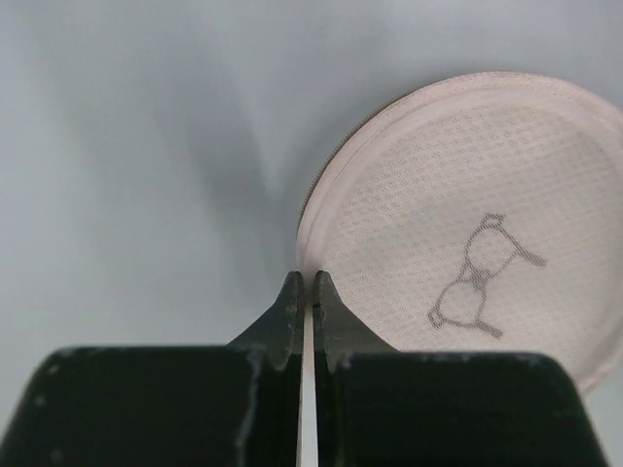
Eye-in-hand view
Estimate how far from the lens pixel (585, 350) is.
17.1 cm

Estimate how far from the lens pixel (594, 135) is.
14.5 cm

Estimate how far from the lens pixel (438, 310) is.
16.2 cm

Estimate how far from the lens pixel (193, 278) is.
17.0 cm

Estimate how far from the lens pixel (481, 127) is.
14.2 cm

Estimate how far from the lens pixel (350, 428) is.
3.2 cm

